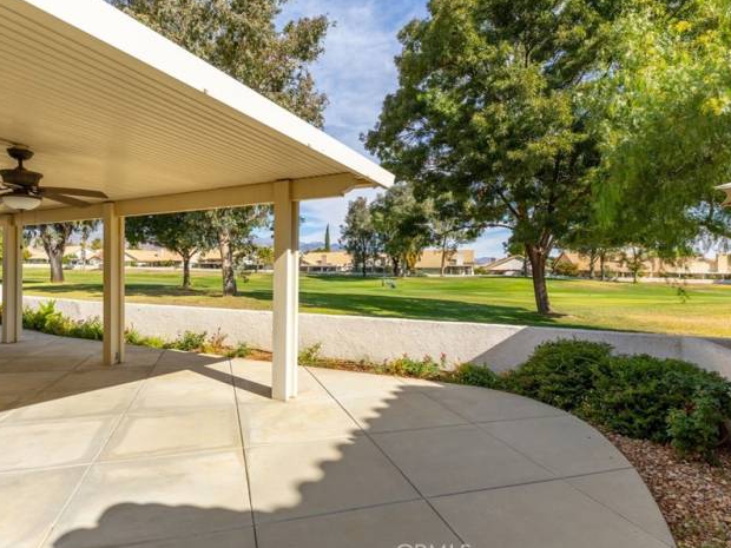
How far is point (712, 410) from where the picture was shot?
12.9 ft

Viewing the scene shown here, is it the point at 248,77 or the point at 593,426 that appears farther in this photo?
the point at 248,77

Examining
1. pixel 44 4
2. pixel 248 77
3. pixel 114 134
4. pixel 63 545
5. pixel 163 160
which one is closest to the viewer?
pixel 44 4

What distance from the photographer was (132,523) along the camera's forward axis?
2.49 meters

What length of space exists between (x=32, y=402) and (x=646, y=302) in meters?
23.4

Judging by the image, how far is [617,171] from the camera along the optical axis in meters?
6.35

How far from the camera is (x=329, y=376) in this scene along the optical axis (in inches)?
244

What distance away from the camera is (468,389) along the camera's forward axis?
19.0ft

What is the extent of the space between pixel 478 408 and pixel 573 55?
32.0 ft

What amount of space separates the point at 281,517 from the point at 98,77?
307cm

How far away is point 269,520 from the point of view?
2624mm

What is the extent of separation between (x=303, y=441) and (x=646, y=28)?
7862 millimetres

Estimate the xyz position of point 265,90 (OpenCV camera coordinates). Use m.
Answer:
(-3.30, -6.00, 12.89)

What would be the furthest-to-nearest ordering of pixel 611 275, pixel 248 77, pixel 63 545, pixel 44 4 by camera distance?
pixel 611 275, pixel 248 77, pixel 63 545, pixel 44 4

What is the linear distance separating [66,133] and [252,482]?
344cm

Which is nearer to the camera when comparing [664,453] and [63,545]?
[63,545]

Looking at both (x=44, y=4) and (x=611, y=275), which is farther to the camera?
(x=611, y=275)

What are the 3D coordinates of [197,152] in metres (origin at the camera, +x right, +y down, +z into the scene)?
(-1.71, -1.23, 3.94)

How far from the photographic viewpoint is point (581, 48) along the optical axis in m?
10.4

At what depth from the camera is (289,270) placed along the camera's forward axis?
200 inches

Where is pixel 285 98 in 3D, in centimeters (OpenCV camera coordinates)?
(-264, -571, 1291)

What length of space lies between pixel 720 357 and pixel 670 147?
2782 millimetres

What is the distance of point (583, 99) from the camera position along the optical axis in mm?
7441
